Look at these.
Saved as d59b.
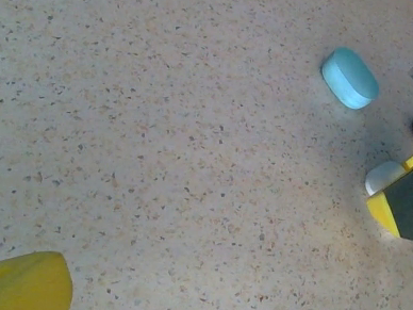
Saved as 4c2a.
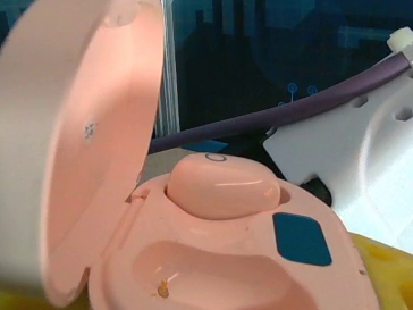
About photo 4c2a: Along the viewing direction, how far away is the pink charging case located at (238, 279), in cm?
7.0

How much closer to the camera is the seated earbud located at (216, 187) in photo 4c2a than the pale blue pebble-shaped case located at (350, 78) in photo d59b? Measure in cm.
29.0

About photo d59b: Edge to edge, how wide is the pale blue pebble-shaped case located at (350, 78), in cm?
5.7

